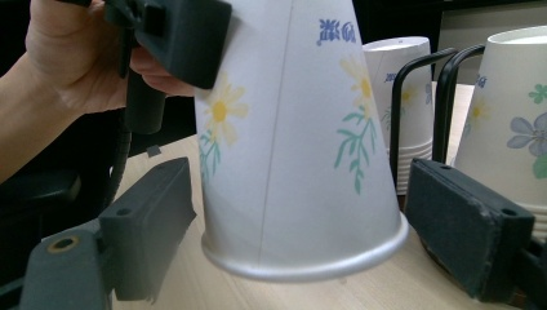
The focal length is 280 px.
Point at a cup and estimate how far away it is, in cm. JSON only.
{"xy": [306, 222], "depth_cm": 7.2}
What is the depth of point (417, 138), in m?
0.225
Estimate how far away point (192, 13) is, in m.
0.066
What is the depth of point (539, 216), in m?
0.142
